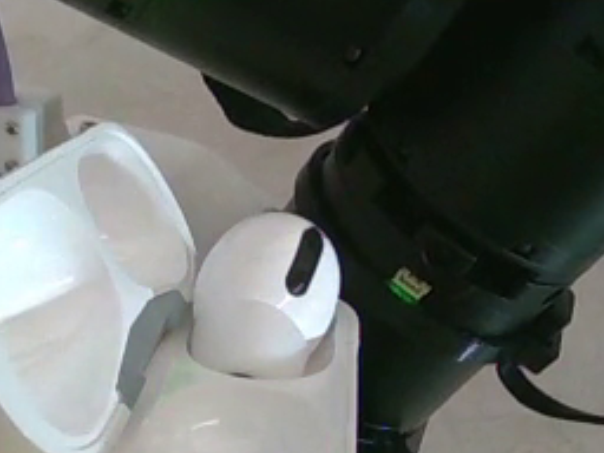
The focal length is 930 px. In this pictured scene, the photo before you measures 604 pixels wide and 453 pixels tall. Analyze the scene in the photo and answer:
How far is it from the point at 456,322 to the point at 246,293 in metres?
0.101

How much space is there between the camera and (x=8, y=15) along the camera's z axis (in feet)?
1.404

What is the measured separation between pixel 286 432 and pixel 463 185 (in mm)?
100

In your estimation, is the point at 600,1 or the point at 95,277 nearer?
the point at 95,277

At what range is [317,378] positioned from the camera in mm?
89

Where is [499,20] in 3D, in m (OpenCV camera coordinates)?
(0.033, -0.035, 0.162)

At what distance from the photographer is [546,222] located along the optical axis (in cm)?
17.0

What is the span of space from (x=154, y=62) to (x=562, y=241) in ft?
0.992

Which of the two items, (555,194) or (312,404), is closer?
(312,404)

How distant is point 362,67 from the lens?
14.9 centimetres

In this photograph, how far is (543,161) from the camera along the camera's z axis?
0.164 meters

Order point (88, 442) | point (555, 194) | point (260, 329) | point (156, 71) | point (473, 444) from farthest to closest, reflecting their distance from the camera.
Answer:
point (156, 71) → point (473, 444) → point (555, 194) → point (260, 329) → point (88, 442)

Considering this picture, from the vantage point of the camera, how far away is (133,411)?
7.7 centimetres

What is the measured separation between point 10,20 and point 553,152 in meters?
0.329

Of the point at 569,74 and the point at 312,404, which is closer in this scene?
the point at 312,404

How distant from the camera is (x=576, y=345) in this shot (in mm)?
406

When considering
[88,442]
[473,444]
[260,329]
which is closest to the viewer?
[88,442]

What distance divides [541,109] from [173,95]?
28.8cm

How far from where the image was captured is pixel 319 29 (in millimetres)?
145

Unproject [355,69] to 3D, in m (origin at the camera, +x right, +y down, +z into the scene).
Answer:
(0.008, -0.025, 0.149)

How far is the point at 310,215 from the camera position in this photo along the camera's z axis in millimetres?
197

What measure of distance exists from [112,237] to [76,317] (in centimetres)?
2.5

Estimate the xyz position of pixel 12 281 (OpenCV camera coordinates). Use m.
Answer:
(-0.022, 0.004, 0.069)
